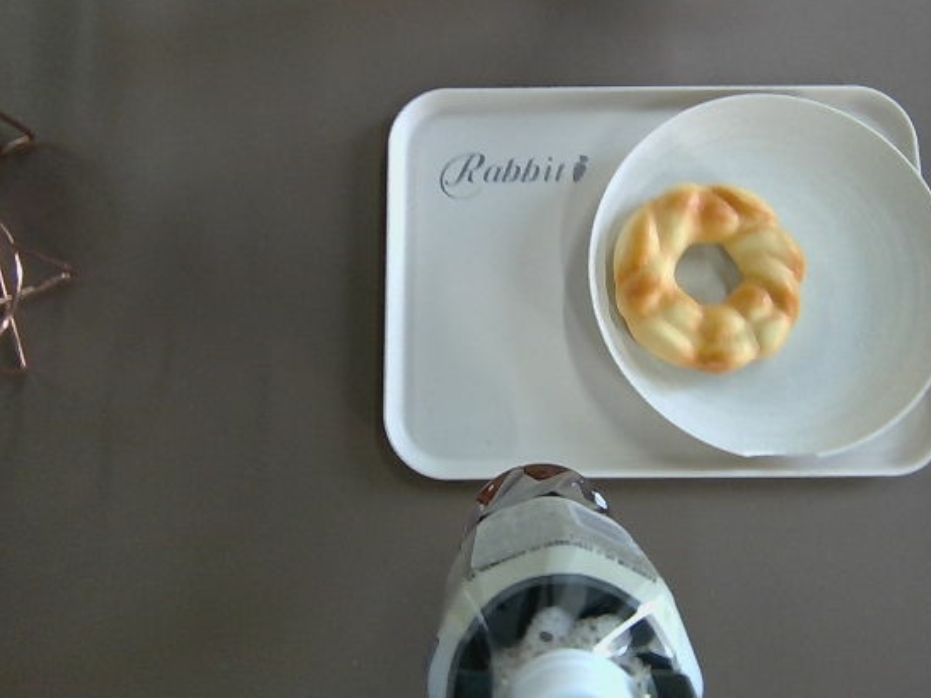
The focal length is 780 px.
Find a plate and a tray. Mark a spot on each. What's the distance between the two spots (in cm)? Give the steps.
Plate: pixel (862, 354), depth ≈ 43.6 cm
Tray: pixel (504, 376), depth ≈ 43.9 cm
Offset across the image ≈ 19.9 cm
Depth offset = 43.9 - 43.6 = 0.3 cm
Distance = sqrt(offset across the image^2 + depth offset^2) = sqrt(19.9^2 + 0.3^2) = 19.9 cm
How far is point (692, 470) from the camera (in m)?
0.427
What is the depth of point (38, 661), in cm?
41.4
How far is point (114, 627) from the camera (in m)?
0.417
